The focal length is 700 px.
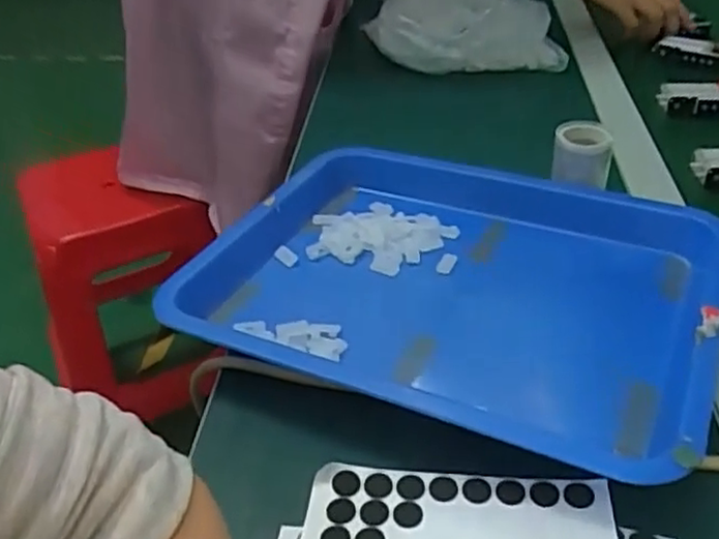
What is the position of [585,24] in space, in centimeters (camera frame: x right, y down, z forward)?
(29.2, -31.7, 90.0)

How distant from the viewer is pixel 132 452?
0.894 ft

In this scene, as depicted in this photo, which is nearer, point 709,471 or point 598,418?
point 709,471

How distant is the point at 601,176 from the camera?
540 mm

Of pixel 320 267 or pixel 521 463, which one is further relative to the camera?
pixel 320 267

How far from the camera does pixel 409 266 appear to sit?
0.507 meters

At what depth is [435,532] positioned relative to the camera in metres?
0.342

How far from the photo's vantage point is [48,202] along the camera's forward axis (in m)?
1.154

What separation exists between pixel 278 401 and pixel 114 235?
0.823 m

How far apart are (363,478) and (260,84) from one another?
1.908 ft

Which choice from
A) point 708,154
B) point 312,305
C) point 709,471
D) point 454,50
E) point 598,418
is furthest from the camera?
point 454,50

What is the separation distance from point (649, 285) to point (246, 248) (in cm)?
28.3

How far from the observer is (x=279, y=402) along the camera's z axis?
0.424 metres

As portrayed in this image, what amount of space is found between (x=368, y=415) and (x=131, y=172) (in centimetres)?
85.3

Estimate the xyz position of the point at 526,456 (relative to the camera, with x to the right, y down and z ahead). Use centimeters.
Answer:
(8.9, 10.0, 37.2)

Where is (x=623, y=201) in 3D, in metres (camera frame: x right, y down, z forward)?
(0.195, -0.050, 0.513)

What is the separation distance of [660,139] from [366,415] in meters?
0.470

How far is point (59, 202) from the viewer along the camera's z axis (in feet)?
3.758

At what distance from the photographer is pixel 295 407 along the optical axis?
0.421 m

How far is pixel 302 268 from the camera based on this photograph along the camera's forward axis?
517mm

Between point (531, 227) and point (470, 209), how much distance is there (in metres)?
0.051

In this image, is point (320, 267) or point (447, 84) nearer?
point (320, 267)

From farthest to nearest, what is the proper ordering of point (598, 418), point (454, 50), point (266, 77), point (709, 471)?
point (266, 77) → point (454, 50) → point (598, 418) → point (709, 471)
